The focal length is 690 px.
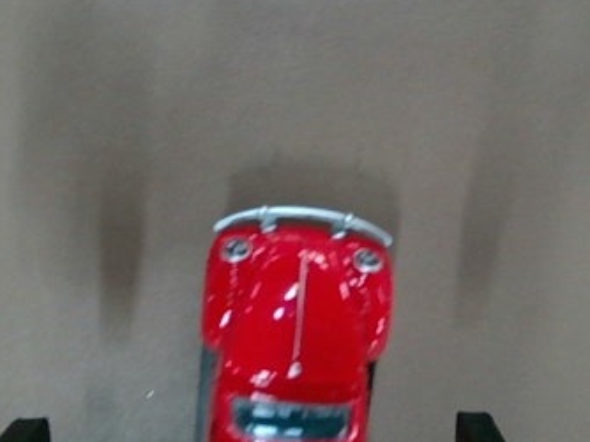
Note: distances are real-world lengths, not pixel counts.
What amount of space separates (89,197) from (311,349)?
0.07 metres

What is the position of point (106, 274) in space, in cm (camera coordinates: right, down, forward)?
(-4.7, 1.3, 17.5)

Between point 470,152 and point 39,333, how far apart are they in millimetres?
119

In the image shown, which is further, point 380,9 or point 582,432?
point 582,432

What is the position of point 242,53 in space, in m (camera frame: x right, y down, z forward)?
(-0.013, -0.041, 0.164)

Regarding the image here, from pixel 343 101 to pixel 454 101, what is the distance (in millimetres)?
28

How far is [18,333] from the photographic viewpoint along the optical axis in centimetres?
17.7

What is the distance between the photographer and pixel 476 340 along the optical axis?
182 millimetres

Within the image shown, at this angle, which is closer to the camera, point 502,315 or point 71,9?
point 71,9

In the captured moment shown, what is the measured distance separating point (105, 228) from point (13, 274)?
0.03 meters

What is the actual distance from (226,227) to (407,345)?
0.06 m

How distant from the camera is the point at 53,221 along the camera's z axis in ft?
0.56

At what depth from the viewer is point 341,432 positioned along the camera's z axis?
150mm

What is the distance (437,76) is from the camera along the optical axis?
6.58 inches

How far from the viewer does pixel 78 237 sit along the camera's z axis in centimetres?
17.2

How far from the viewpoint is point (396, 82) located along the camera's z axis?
0.17 metres

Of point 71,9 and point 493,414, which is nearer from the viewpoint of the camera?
point 71,9

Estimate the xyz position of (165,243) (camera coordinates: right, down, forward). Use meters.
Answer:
(-0.033, 0.005, 0.174)

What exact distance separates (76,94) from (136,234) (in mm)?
37

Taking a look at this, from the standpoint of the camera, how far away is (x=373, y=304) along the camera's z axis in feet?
0.50

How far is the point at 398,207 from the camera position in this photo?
6.85 inches
